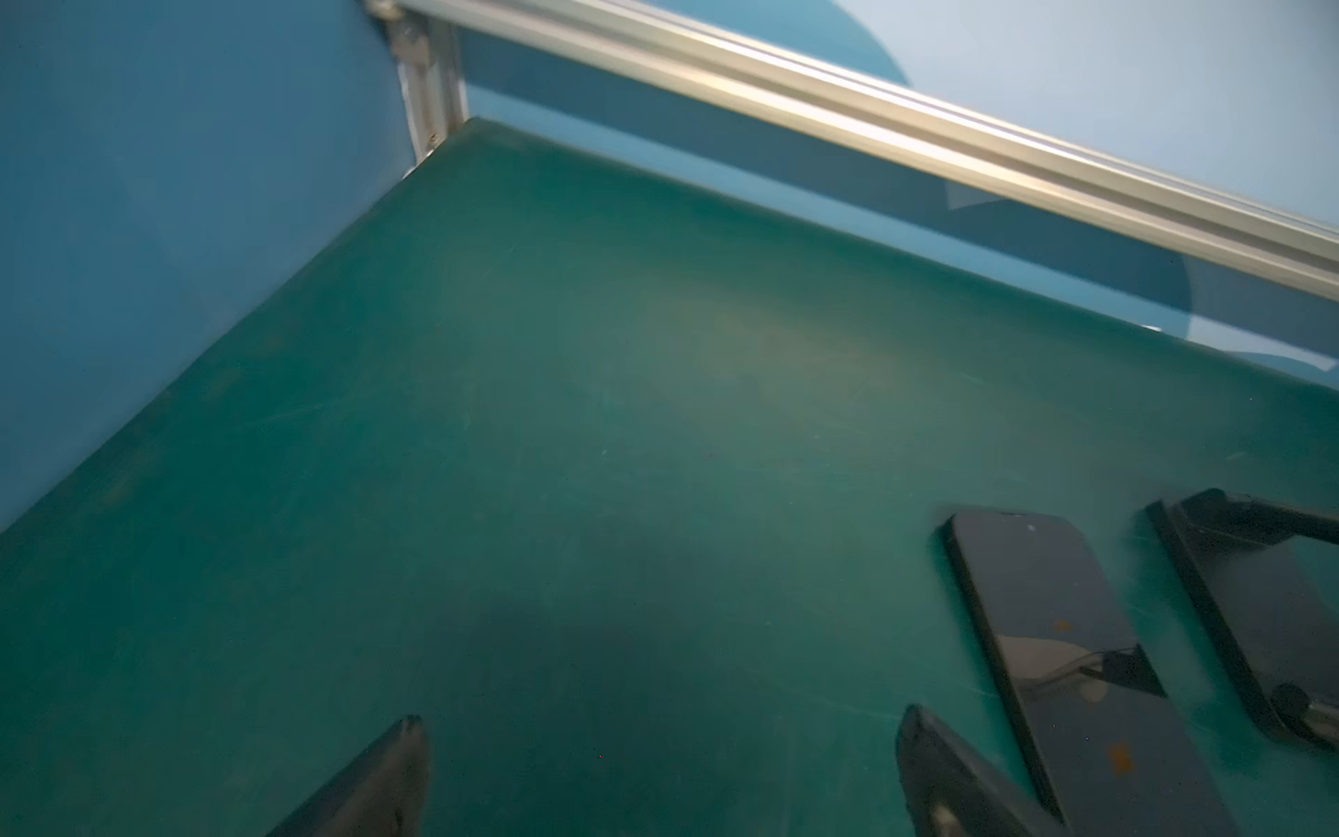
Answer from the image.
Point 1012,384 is zero centimetres above the tabletop.
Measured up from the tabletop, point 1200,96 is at twelve centimetres.
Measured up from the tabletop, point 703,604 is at zero centimetres.
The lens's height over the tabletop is seventeen centimetres.
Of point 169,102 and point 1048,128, point 169,102 is lower.
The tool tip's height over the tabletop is seven centimetres.
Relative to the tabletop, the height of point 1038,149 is nine centimetres.
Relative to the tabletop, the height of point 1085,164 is nine centimetres.
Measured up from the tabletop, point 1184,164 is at nine centimetres.
